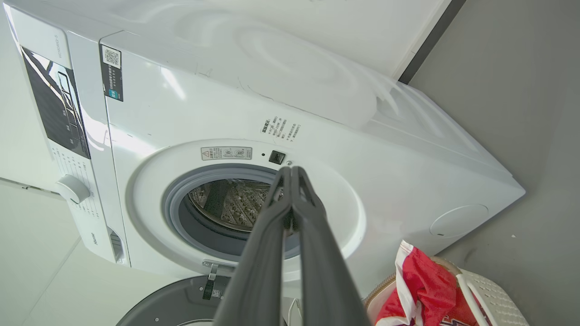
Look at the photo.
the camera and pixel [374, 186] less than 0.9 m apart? Yes.
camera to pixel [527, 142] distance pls 0.434 m.
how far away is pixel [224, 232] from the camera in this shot 0.619 m.
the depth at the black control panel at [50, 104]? 0.295 m.
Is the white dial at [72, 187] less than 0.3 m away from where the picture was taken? No.
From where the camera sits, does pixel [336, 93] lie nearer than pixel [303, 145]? No.
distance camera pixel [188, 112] 0.292 m.
